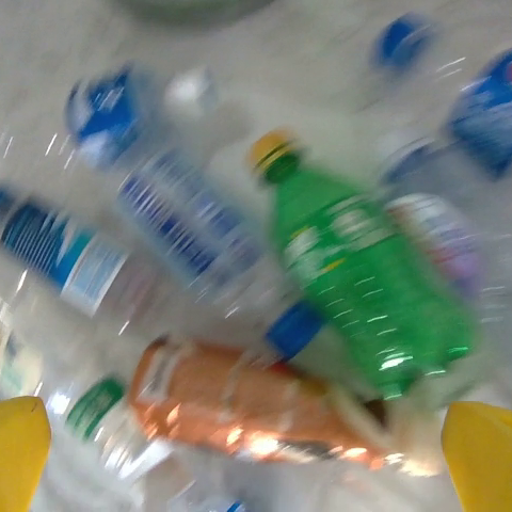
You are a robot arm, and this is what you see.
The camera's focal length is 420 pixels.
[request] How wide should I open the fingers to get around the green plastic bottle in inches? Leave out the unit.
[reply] 2.2
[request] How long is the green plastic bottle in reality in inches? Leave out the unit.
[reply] 6.3
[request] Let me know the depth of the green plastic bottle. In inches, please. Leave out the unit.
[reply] 7.8
